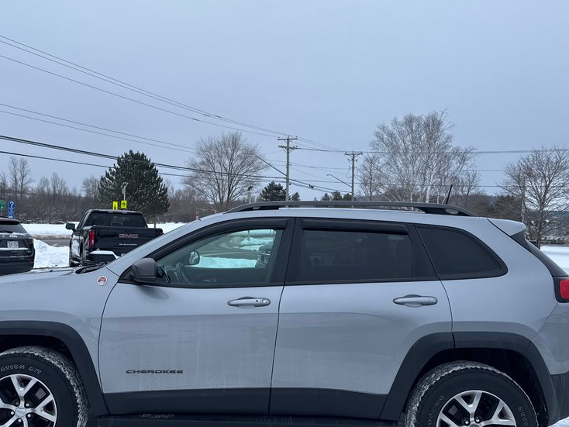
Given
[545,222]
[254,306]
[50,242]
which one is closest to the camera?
[254,306]

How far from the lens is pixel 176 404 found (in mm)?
3527

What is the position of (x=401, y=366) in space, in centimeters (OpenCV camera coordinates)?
(72, 95, 354)

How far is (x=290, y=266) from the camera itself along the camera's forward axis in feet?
12.1

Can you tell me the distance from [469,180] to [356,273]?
187 ft

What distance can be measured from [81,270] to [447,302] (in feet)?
8.04

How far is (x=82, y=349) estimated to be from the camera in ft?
11.5

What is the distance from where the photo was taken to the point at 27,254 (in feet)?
42.2

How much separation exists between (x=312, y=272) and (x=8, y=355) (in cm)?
201

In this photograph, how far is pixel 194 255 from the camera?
3860 millimetres

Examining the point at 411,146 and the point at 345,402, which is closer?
the point at 345,402

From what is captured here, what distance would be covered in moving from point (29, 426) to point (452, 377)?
2663mm

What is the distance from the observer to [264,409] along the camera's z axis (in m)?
3.53

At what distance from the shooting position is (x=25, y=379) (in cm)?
350

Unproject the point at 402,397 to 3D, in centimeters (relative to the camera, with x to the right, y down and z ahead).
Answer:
(73, 115, 356)

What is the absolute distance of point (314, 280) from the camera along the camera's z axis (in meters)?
3.65

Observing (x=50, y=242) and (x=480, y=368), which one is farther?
(x=50, y=242)

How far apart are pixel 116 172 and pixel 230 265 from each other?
2567 inches

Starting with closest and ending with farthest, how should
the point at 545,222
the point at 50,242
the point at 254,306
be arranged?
1. the point at 254,306
2. the point at 50,242
3. the point at 545,222

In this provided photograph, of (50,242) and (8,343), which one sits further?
(50,242)

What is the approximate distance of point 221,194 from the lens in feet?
247

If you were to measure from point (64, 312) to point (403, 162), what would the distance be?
47805 millimetres

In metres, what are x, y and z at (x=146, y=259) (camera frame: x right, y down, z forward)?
(-0.88, 0.29, 3.58)
